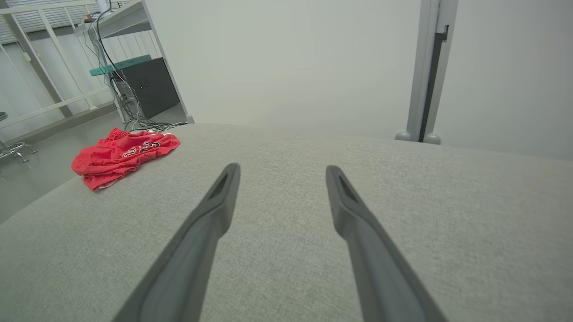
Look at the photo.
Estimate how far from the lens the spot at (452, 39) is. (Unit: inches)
It's roughly 17.9 in from the lens.

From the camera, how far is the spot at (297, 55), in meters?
0.651 m from the camera.

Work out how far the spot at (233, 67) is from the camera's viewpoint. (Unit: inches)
Somewhere near 31.4 in.

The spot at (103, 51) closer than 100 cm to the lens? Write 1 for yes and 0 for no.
0

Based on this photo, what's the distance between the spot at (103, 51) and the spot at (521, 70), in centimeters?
~235.0 cm

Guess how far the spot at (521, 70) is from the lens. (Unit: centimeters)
The depth is 41.9 cm.

